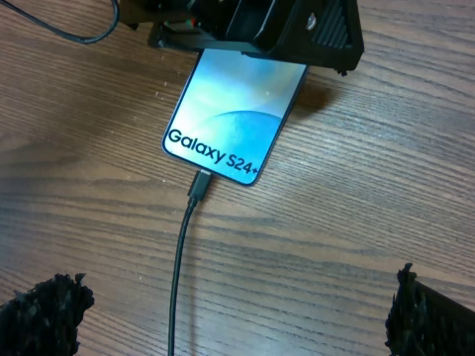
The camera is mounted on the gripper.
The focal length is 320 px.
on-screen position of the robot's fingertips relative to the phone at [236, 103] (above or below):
Below
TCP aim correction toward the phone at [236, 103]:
Left by 0.4 cm, then up by 2.1 cm
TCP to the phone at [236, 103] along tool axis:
16.9 cm
